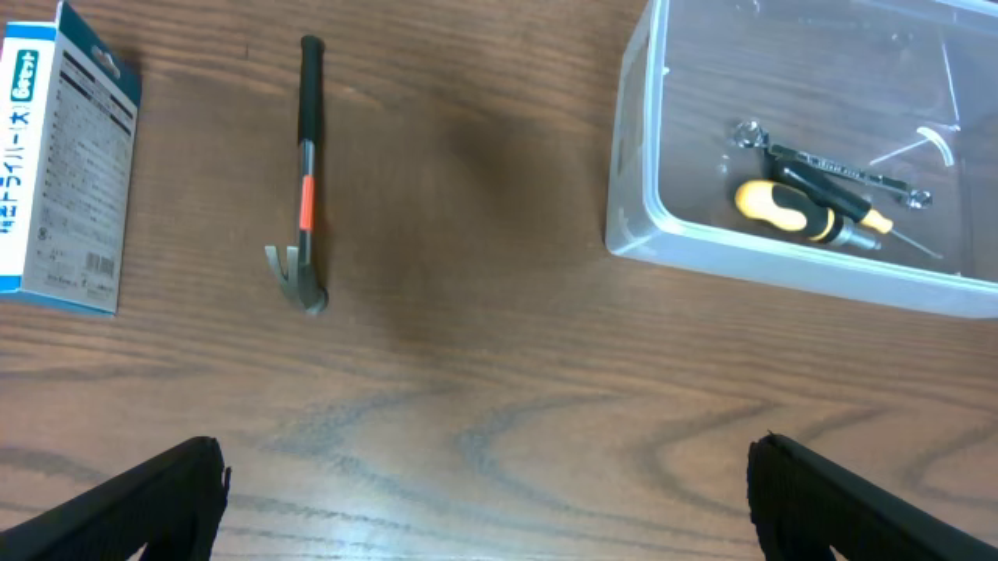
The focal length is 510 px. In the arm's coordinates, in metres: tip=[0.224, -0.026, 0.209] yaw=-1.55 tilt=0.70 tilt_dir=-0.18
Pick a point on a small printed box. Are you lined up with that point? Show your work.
Small printed box: pixel (70, 91)
Spot straight below the gripper: (442, 417)
Gap right in the picture ~ -0.195 m
Gap up in the picture ~ 0.160 m
Picture right, in the arm's axes = (cos(yaw), sin(yaw)) = (cos(-1.55), sin(-1.55)) = (0.021, -1.000)
Picture up, in the arm's axes = (-sin(yaw), cos(yaw)) = (1.000, 0.021)
Move = gap right * picture right + gap up * picture up = -0.195 * (0.021, -1.000) + 0.160 * (1.000, 0.021) = (0.156, 0.198) m
Goal = tip + move = (0.224, -0.026) + (0.156, 0.198) = (0.380, 0.172) m
Distance to move = sqrt(0.156**2 + 0.198**2) = 0.252 m
Lined up (within 0.02 m)? 0.252 >= 0.02, so no
